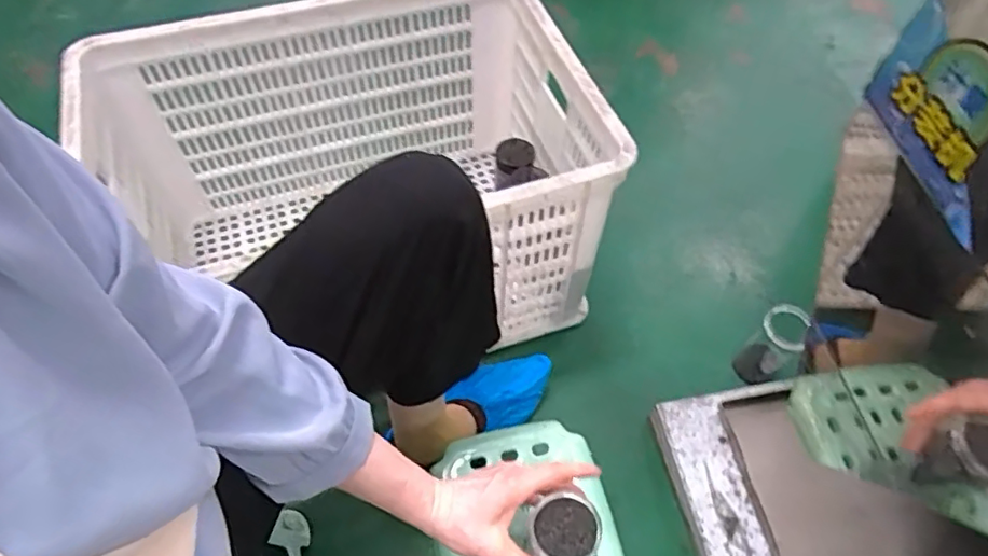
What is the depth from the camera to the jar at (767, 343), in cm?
87.5
